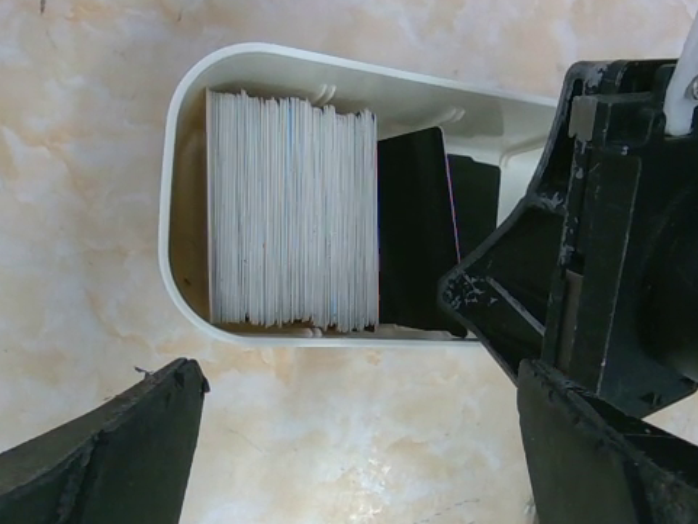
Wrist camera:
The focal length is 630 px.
Checking: how far is the surface at (417, 392) from the surface at (363, 359) in centimetres? Return JSON.
Answer: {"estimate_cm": 3.3}
How far from the camera would you say the surface at (105, 511) is in centimetres? Return JSON.
Answer: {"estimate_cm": 9.2}
Need depth of the surface at (169, 263) from the camera. Measure in centimetres. Return JSON.
Answer: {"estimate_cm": 21.0}
Find the distance between the surface at (569, 357) and the surface at (169, 263). Measure in centimetres. Return JSON.
Answer: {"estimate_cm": 12.9}
Is it more than 23 cm from the camera to the surface at (363, 359)? Return JSON.
Answer: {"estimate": true}
Depth to the surface at (9, 129), please. Measure in centimetres. Return JSON.
Answer: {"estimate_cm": 26.5}
Between the surface at (417, 392) and the surface at (473, 305), which is further from where the shot was taken? Return JSON.
Answer: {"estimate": "surface at (417, 392)"}
Looking at this photo, what's the depth of the surface at (569, 357) in centimetres? Return JSON.
Answer: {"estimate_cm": 16.2}
